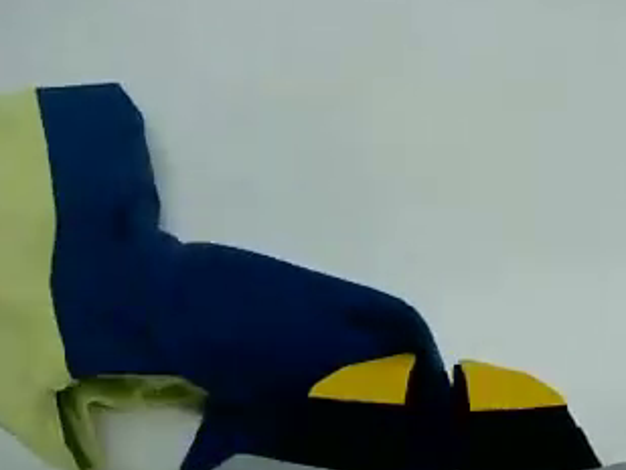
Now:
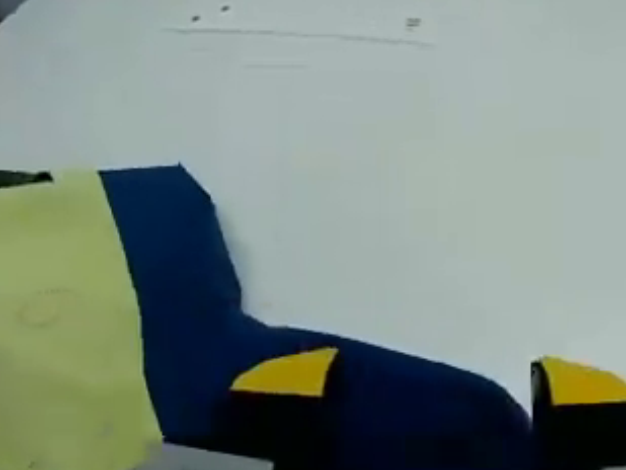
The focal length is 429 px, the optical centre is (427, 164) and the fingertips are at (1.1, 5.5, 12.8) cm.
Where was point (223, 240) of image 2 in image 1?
[149, 157]
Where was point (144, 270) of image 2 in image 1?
[67, 183]
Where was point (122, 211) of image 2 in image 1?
[53, 126]
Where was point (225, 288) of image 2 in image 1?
[145, 203]
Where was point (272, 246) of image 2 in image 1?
[197, 164]
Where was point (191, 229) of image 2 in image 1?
[118, 145]
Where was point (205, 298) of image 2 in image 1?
[123, 213]
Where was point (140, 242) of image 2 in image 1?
[67, 156]
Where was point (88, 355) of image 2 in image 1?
[2, 268]
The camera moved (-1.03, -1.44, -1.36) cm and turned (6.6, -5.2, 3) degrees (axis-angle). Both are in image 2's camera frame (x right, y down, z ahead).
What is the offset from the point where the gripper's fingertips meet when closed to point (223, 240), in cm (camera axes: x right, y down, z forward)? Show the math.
Match in image 1: (149, 157)
Lens distortion: too large to triangulate
Depth by eye ≈ 20.5 cm
Right of the camera ≈ -10.7 cm
Down from the camera ≈ 4.0 cm
From the fingertips = (right, down, depth) − fingertips = (-10.7, 4.0, 20.5) − (1.1, 5.5, 12.8) = (-11.8, -1.5, 7.7) cm
Between the fingers? no
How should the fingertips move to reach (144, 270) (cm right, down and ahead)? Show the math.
Match in image 1: (67, 183)
Lens distortion: too large to triangulate
Depth by eye ≈ 17.9 cm
Right of the camera ≈ -14.4 cm
Down from the camera ≈ 5.4 cm
From the fingertips = (right, down, depth) − fingertips = (-14.4, 5.4, 17.9) − (1.1, 5.5, 12.8) = (-15.5, -0.1, 5.1) cm
Between the fingers? no
